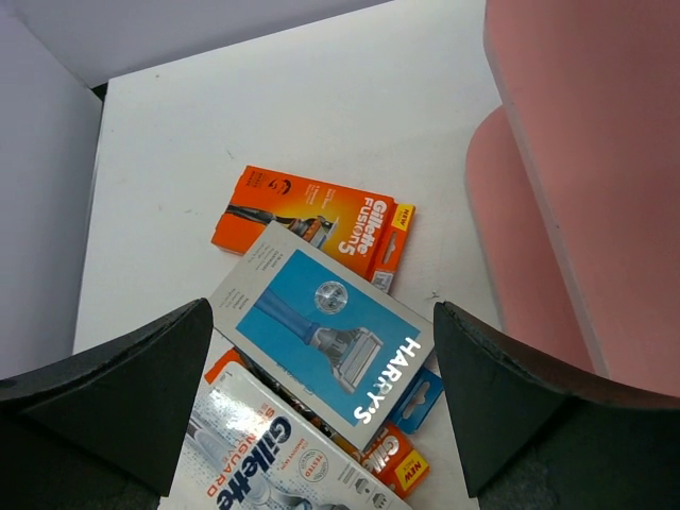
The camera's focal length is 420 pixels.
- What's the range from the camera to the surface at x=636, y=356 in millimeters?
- 171 mm.
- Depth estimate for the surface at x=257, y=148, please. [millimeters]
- 509 mm.
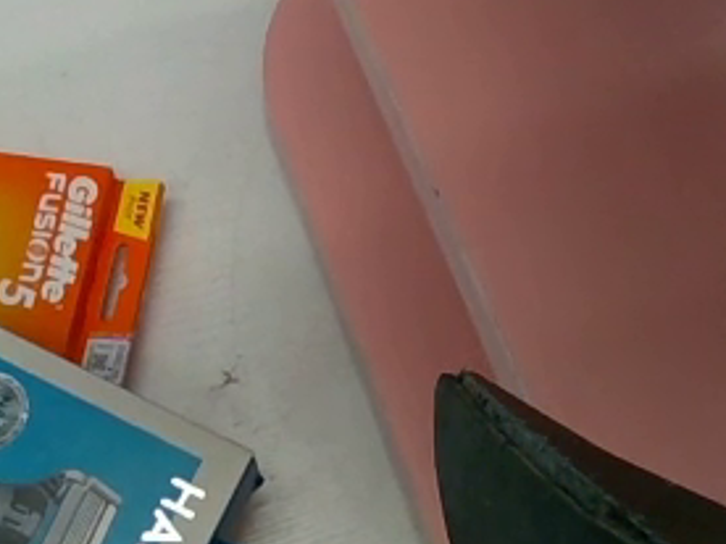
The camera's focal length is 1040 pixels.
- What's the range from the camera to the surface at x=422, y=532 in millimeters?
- 410 mm.
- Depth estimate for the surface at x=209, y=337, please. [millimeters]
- 437 mm.
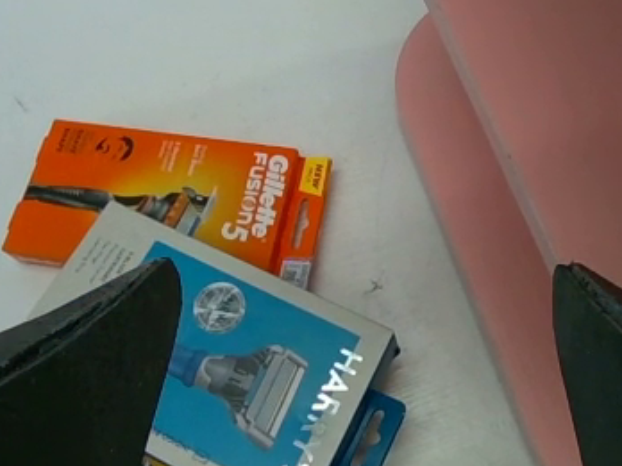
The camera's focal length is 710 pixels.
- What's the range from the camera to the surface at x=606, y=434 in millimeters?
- 110 mm.
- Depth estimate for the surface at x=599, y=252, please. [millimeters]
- 239 mm.
